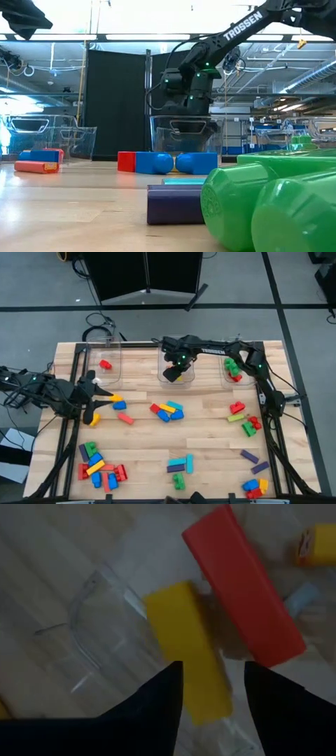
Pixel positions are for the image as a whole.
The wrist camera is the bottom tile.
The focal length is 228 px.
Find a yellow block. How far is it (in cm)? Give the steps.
Pixel: (188, 658)
Edges: (165, 588), (221, 718)
Span in pixels = sqrt((221 - 165)^2 + (718 - 588)^2) = 142 px
True span: about 7.3 cm
Distance from the camera = focal length * true span / span in pixels = 228 * 7.3 / 142 = 11.7 cm
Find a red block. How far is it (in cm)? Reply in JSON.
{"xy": [243, 598], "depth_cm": 10.0}
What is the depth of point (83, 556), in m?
0.128
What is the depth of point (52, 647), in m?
0.148
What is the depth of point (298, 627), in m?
0.118
